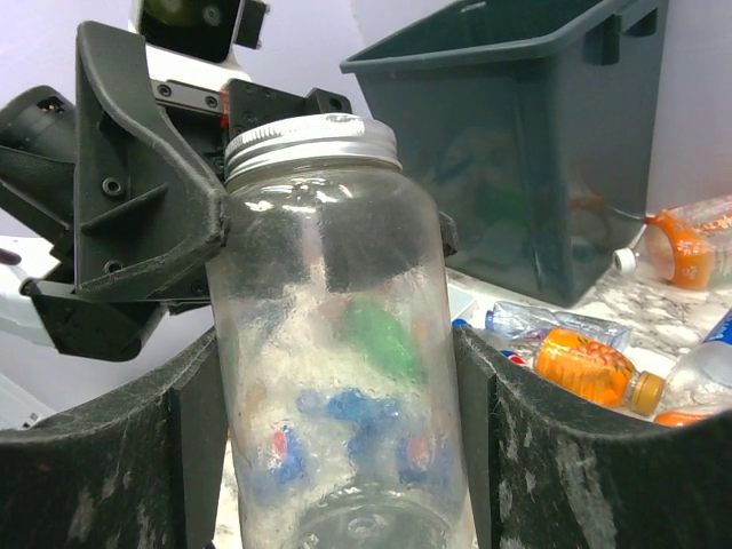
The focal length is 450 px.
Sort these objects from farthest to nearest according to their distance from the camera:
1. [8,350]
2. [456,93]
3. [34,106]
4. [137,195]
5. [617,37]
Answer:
[8,350] > [456,93] > [617,37] > [34,106] > [137,195]

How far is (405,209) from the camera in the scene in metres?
0.113

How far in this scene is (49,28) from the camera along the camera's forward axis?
574 millimetres

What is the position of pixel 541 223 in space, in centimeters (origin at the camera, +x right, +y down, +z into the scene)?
(19.5, -6.2, 50.7)

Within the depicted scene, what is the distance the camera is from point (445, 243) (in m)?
0.144

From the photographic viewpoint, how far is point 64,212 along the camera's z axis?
0.746 ft

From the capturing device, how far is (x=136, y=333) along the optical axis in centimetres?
26.7

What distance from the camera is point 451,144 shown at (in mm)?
522

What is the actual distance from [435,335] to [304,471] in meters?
0.045

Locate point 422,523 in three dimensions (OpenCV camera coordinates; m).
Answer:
(0.012, 0.056, 0.102)

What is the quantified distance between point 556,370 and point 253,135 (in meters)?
0.441

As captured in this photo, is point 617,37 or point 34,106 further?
point 617,37

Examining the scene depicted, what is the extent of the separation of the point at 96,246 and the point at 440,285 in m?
0.112

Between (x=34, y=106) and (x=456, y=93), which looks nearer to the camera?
(x=34, y=106)

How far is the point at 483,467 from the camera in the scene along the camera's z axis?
10.2cm

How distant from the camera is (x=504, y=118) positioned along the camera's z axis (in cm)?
44.2

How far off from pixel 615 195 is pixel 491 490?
1.798 ft

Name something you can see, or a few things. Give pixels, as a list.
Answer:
- clear jar [332, 286]
